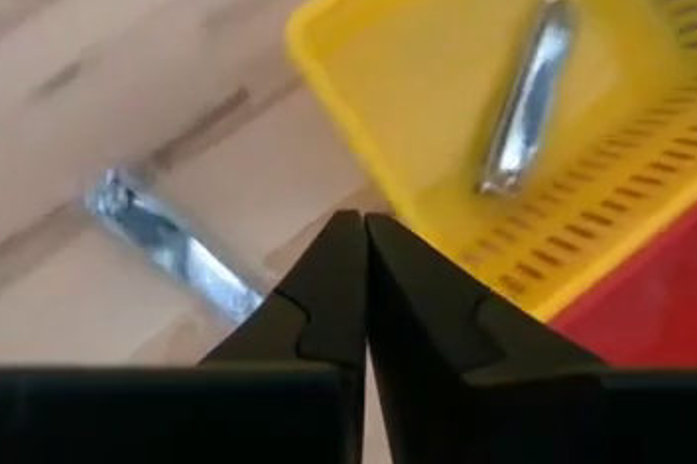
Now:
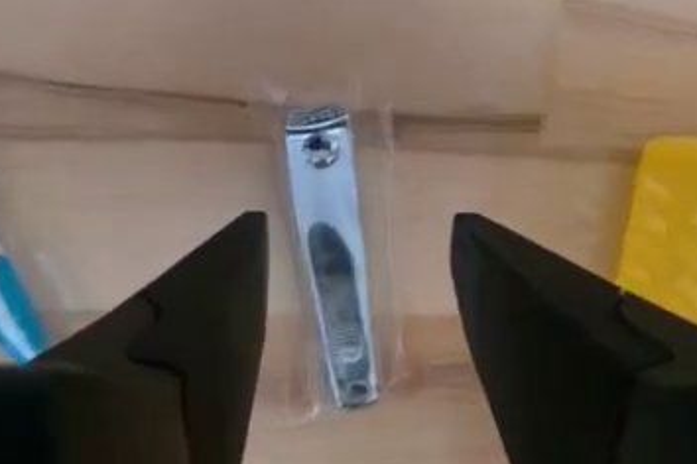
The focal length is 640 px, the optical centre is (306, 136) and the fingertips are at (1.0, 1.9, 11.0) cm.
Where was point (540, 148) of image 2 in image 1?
[256, 107]
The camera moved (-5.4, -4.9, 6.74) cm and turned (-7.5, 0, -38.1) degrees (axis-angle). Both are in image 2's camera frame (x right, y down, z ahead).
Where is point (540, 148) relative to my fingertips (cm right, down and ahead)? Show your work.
Same point in image 1: (256, 107)
Lens distortion: small
With the camera's turn undone = (256, 107) rotated by (7.5, 0, 38.1) degrees = (311, 3)
Parallax in x = 311 - 540 = -229 px
Pixels from centre = 311 - 306 = 5 px
Depth = (focal length × move right - pixels from centre × move ahead) / parallax = (640 × (-5.4) - 5 × 6.74) / (-229) = (-3456 - 33.7) / (-229) = -3489.7 / (-229) = 15.2 cm
Right of the camera = (x - centre x) × depth / focal length = (540 - 306) × 15.2 / 640 = 5.6 cm
Down from the camera = (y - centre y) × depth / focal length = (148 - 136) × 15.2 / 640 = 0.3 cm
Offset = (right, down, depth) - fingertips = (5.6, 0.3, 15.2) - (1.0, 1.9, 11.0) = (4.6, -1.6, 4.2) cm
Between the fingers? no
